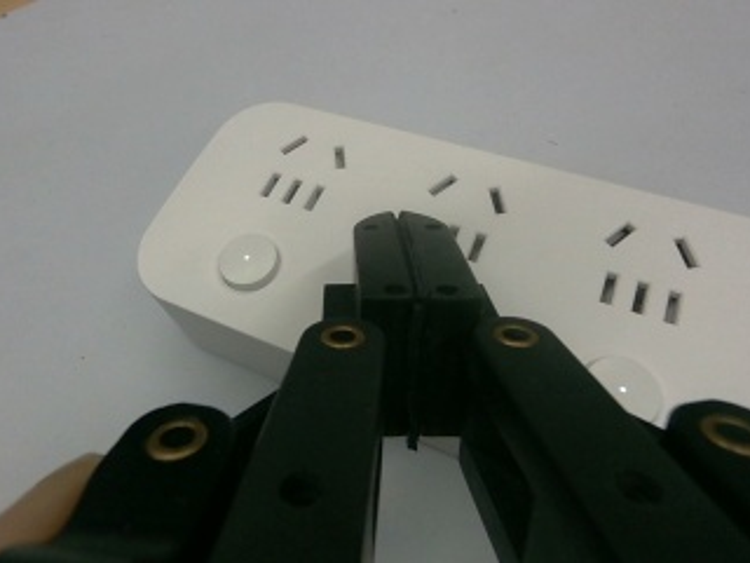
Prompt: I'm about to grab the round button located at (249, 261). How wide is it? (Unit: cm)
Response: 1.5 cm

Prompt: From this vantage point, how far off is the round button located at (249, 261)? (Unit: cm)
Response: 12.4 cm

